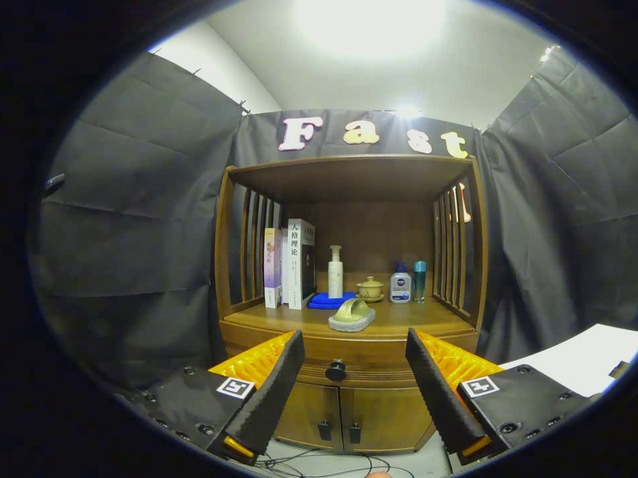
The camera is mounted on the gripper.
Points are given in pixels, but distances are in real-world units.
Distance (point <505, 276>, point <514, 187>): 635mm
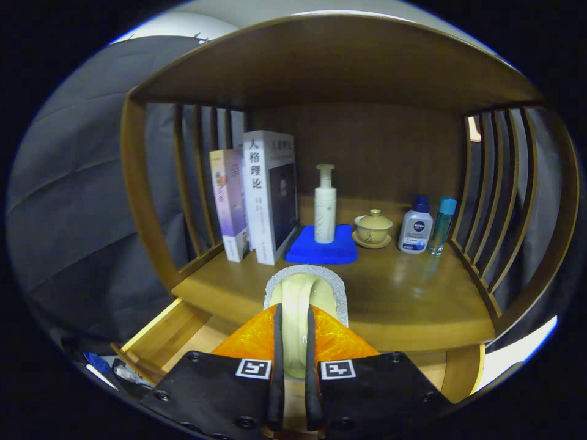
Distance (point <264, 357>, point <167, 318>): 297mm
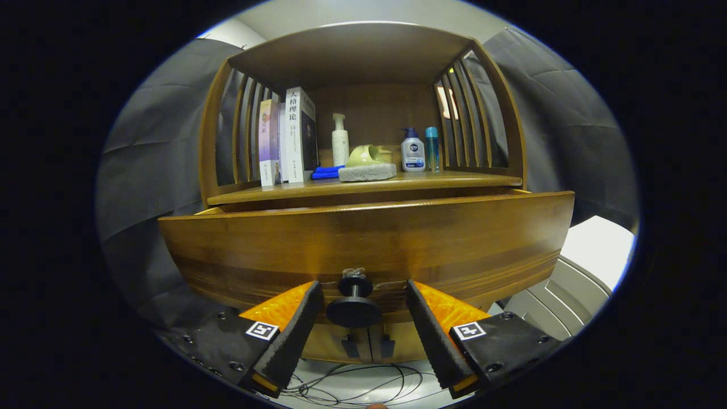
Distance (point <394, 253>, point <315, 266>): 66mm
